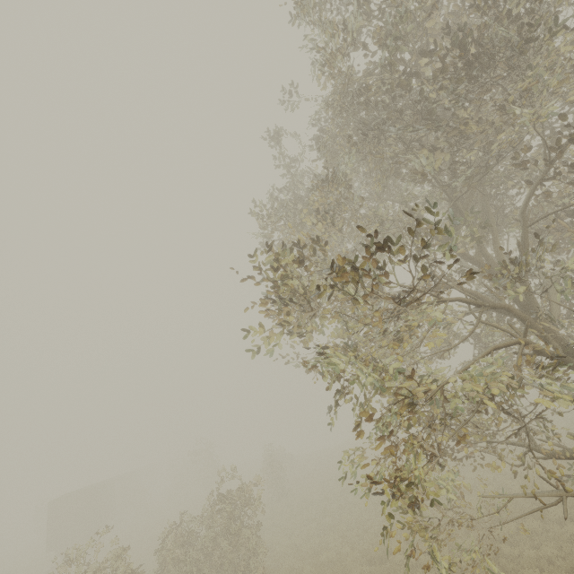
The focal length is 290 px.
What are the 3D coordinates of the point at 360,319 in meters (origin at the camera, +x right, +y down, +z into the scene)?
(1.01, 0.45, 3.92)

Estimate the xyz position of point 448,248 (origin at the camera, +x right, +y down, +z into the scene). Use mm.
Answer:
(1619, -381, 2871)

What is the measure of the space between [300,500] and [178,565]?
13.2 meters

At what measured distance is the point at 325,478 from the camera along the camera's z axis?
25.7 meters

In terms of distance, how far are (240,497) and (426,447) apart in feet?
39.1

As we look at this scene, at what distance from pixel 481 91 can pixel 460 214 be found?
8.74 ft

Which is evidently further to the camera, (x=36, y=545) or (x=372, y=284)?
(x=36, y=545)

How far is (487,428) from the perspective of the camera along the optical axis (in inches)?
300

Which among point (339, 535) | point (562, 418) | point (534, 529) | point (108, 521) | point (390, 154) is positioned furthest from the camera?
point (108, 521)

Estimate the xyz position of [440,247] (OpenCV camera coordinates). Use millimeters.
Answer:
(1637, -415, 3055)

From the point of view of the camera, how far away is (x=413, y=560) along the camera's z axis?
10289 millimetres

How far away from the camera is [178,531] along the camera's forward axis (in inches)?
528

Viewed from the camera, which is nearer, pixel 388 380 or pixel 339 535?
pixel 388 380

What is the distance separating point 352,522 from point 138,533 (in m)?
24.7

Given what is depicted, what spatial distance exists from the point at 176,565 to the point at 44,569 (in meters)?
26.7

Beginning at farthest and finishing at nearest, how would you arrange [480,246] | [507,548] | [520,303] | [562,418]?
[562,418] → [507,548] → [480,246] → [520,303]

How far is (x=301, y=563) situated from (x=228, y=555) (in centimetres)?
365

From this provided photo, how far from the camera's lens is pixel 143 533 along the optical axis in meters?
26.2

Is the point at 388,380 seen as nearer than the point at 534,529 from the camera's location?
Yes

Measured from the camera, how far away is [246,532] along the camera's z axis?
38.5 feet

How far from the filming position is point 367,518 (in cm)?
1510

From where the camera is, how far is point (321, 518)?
1747 centimetres

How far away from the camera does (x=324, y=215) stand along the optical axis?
19.4 ft
